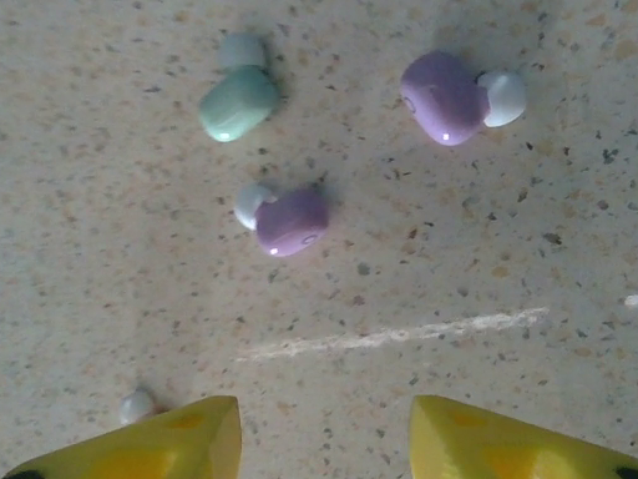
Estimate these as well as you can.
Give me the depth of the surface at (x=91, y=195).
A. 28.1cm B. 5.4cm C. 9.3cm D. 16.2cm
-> D.
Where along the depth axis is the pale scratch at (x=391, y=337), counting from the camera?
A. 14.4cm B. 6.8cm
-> A.
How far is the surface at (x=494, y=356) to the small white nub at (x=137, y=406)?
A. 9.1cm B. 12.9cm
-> B.
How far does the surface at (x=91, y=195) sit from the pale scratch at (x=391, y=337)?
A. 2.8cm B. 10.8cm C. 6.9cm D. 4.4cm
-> B.
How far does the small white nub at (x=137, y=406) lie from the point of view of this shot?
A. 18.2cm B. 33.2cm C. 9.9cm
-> A.
